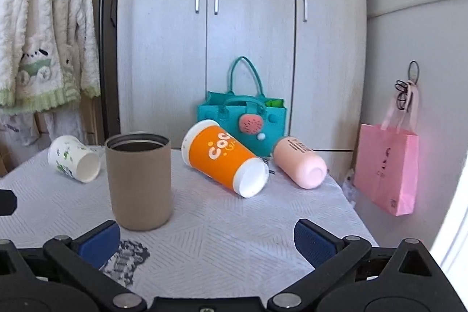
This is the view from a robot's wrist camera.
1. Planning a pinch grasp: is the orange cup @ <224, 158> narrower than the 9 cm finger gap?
yes
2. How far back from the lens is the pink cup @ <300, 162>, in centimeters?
It's roughly 42 cm from the lens.
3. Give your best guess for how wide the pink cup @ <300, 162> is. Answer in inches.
About 2 in, judging by the image.
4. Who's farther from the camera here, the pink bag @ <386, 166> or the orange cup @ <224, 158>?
The pink bag is more distant.
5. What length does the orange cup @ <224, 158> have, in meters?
Around 0.16 m, longest side.
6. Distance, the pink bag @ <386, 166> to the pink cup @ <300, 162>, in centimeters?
Estimated: 61 cm.
